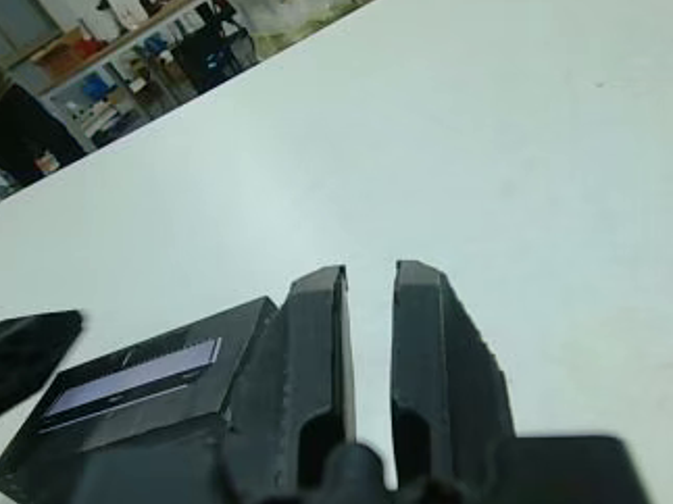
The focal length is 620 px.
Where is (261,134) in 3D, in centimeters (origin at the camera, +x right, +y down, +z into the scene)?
(-5.9, -9.2, 50.2)

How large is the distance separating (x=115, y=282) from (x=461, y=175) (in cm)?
24.5

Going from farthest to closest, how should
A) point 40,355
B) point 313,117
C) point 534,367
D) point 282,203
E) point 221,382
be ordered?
1. point 313,117
2. point 282,203
3. point 40,355
4. point 221,382
5. point 534,367

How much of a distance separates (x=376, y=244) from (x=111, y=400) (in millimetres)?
120

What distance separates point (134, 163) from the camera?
2.186ft

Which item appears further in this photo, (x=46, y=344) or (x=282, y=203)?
(x=282, y=203)

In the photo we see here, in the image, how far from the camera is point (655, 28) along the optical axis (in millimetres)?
282

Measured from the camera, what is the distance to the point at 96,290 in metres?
0.409

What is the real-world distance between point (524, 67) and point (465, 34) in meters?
0.107

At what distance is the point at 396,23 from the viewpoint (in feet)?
1.782

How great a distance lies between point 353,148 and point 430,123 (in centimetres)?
5.2

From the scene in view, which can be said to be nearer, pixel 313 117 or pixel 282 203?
pixel 282 203

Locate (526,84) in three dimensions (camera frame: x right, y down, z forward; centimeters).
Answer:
(9.4, -8.3, 31.0)

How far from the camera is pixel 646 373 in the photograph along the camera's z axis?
0.143 metres

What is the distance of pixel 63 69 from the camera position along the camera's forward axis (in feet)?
11.976

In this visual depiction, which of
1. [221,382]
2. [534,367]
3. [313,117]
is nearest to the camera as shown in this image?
[534,367]

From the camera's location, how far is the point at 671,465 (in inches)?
4.82

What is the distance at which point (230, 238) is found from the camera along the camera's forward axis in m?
0.360

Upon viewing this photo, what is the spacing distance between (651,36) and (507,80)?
0.071m

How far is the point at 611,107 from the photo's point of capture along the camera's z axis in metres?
0.250

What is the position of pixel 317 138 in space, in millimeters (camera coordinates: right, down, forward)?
(-12, -75, 418)

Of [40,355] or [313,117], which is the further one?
[313,117]
